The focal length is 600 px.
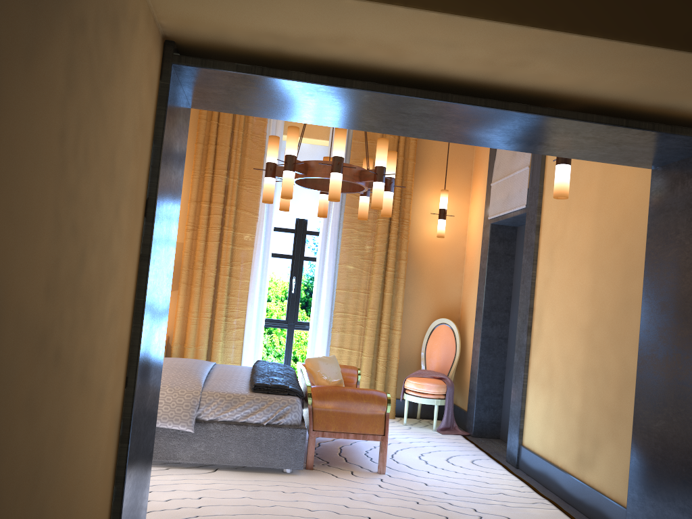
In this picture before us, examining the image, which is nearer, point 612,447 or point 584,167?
point 612,447

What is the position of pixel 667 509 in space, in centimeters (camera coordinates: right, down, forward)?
(153, 113, 285)

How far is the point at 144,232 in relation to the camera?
232 cm

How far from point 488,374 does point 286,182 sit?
3.02 meters

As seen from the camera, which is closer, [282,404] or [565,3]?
[565,3]

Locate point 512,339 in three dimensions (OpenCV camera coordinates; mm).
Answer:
(1660, 673, 5971)

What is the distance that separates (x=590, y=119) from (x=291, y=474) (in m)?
2.96

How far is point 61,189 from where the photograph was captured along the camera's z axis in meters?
1.41

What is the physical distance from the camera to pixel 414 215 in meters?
6.83

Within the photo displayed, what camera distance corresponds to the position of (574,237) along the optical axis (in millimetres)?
4439

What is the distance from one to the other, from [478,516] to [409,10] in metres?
2.97

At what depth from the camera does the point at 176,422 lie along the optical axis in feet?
13.0

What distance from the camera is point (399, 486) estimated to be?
4.12 m

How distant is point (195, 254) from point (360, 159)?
2066 mm

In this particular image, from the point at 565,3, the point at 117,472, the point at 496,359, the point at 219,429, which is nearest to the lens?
the point at 565,3

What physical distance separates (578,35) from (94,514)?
229 cm

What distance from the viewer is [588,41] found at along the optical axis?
2.03m

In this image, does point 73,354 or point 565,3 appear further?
point 565,3

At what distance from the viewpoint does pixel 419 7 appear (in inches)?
75.6

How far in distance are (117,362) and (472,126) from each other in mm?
1843

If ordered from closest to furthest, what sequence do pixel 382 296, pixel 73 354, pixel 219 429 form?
pixel 73 354 < pixel 219 429 < pixel 382 296

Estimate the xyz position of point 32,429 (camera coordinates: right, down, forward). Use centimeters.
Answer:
(-72, 36, 138)

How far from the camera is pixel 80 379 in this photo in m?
1.71
